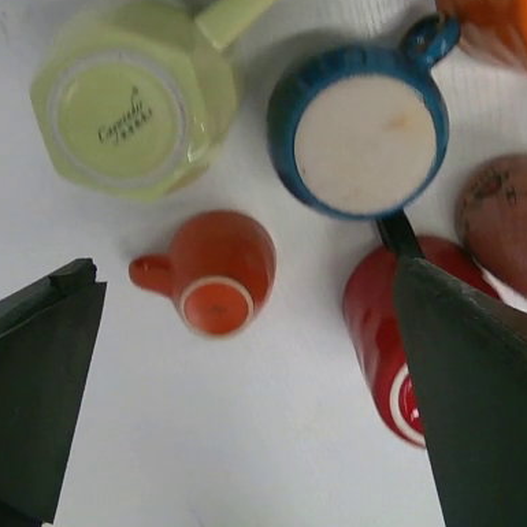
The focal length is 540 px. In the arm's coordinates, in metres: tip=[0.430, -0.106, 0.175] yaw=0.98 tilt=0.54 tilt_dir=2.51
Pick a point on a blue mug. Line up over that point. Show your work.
Blue mug: at (357, 117)
Going straight down, the gripper lands at: (244, 142)
Offset right in the picture ≈ 0.048 m
Offset up in the picture ≈ 0.026 m
Picture right, in the arm's axes = (cos(yaw), sin(yaw)) = (cos(0.98), sin(0.98)) = (0.557, 0.830)
Picture up, in the arm's axes = (-sin(yaw), cos(yaw)) = (-0.830, 0.557)
Move = offset right · picture right + offset up · picture up = 0.048 · (0.557, 0.830) + 0.026 · (-0.830, 0.557) = (0.005, 0.054) m
Goal = tip + move = (0.430, -0.106) + (0.005, 0.054) = (0.435, -0.052) m
Distance to move = √(0.005² + 0.054²) = 0.054 m
Already lined up (within 0.02 m)? 0.054 ≥ 0.02, so no
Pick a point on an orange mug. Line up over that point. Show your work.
Orange mug: at (215, 273)
Going straight down, the gripper lands at: (244, 142)
Offset right in the picture ≈ -0.015 m
Offset up in the picture ≈ -0.055 m
Picture right, in the arm's axes = (cos(yaw), sin(yaw)) = (cos(0.98), sin(0.98)) = (0.557, 0.830)
Picture up, in the arm's axes = (-sin(yaw), cos(yaw)) = (-0.830, 0.557)
Move = offset right · picture right + offset up · picture up = -0.015 · (0.557, 0.830) + (-0.055) · (-0.830, 0.557) = (0.037, -0.043) m
Goal = tip + move = (0.430, -0.106) + (0.037, -0.043) = (0.467, -0.149) m
Distance to move = √(0.037² + (-0.043)²) = 0.057 m
Already lined up (within 0.02 m)? 0.057 ≥ 0.02, so no
